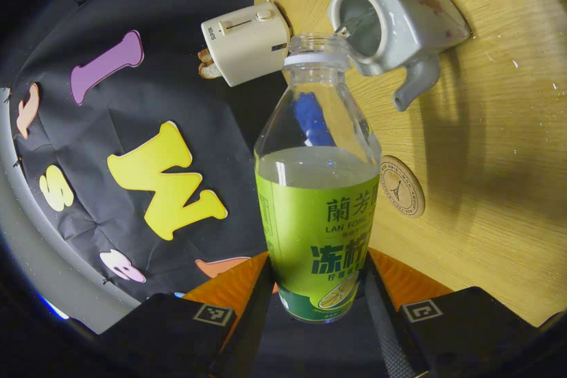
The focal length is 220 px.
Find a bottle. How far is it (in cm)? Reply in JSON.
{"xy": [316, 149], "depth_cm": 8.3}
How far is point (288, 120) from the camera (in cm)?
8.8
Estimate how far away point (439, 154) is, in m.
0.172
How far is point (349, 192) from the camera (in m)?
0.084
